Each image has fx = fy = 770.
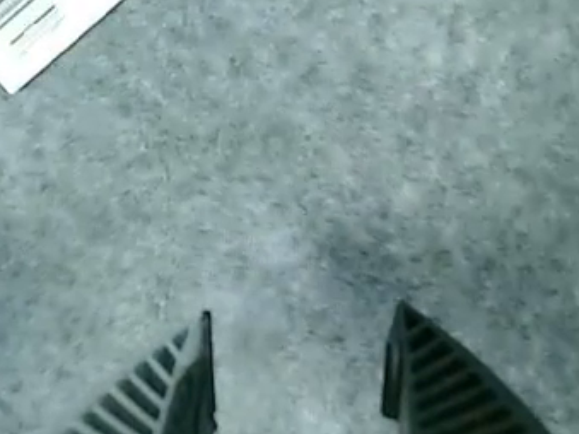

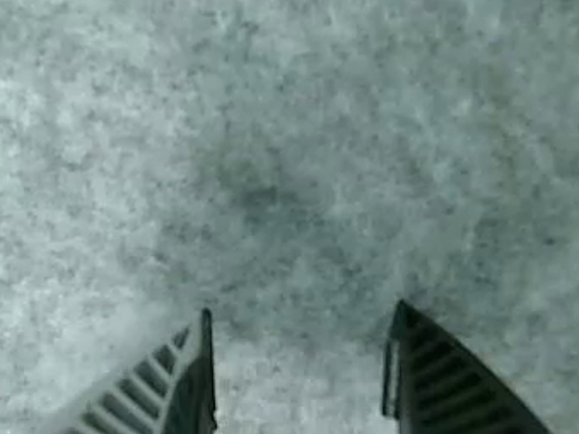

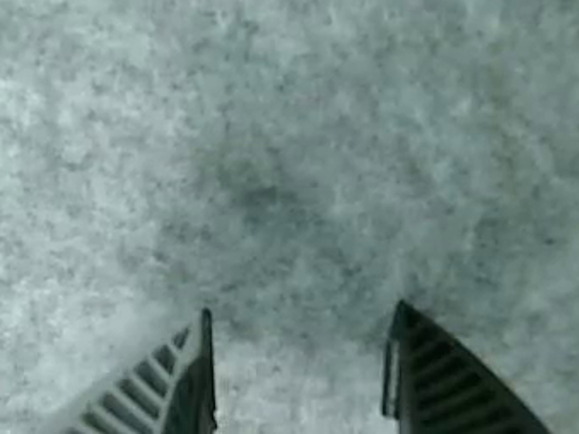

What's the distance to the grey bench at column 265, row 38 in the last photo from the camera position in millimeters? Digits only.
111
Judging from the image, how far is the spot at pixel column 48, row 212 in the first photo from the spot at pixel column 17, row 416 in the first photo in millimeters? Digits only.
47
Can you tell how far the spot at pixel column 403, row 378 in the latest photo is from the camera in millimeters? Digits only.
105
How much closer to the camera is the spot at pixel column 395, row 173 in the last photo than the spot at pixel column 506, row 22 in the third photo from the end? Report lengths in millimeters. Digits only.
43
